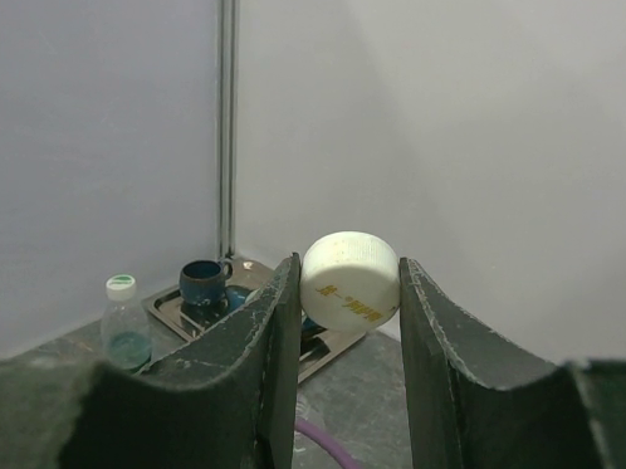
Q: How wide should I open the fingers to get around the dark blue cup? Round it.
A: ~8 cm.
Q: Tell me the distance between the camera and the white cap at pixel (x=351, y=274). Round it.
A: ~13 cm.
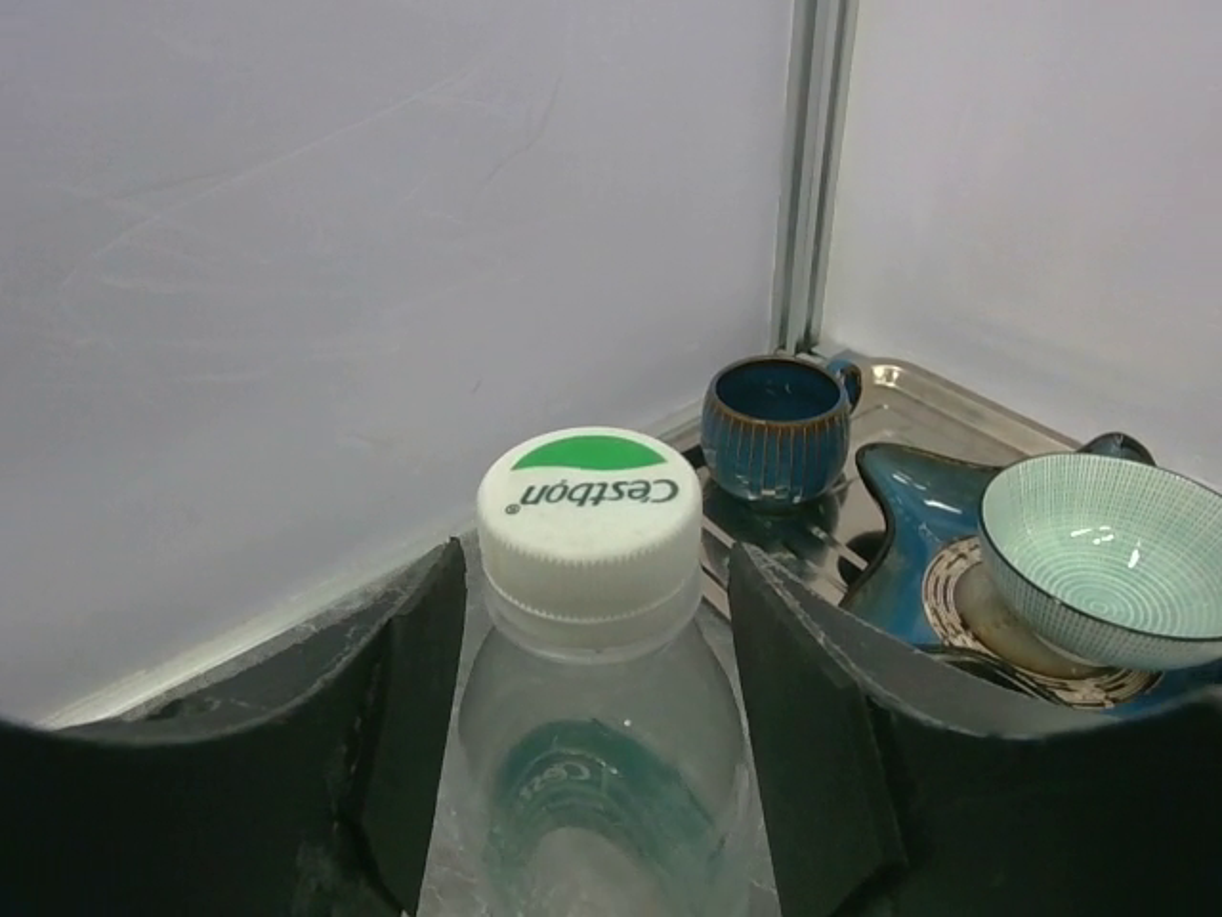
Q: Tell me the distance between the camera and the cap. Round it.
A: ~14 cm.
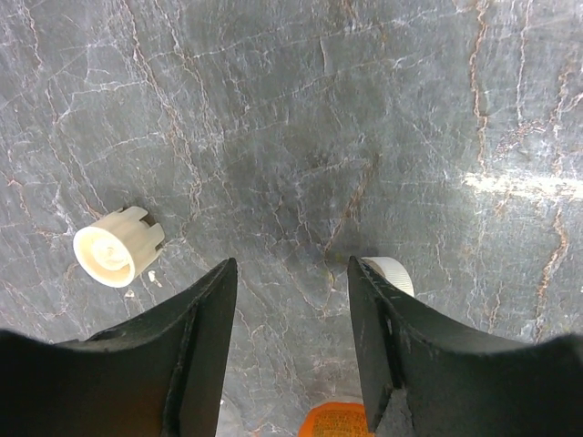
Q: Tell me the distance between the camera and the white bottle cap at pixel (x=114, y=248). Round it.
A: ~16 cm.
